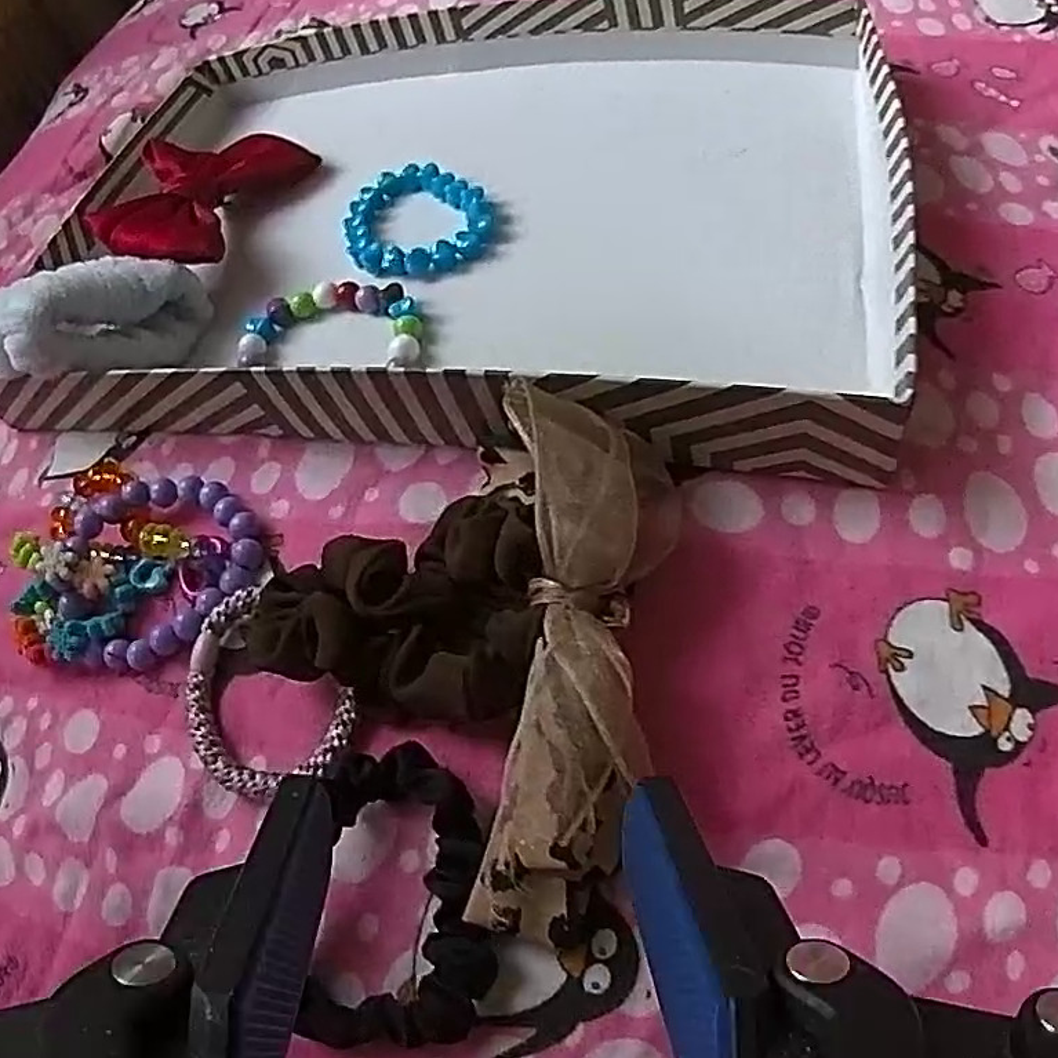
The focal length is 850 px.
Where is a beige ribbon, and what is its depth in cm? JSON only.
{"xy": [574, 767], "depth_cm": 15.9}
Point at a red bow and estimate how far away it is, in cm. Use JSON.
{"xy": [167, 226], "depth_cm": 29.3}
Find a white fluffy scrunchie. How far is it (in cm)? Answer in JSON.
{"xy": [106, 313], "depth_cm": 26.7}
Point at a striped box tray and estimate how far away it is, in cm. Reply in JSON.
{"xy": [697, 177], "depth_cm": 27.3}
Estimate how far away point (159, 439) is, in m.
0.282
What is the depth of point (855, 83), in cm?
27.9
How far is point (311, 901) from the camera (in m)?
0.101
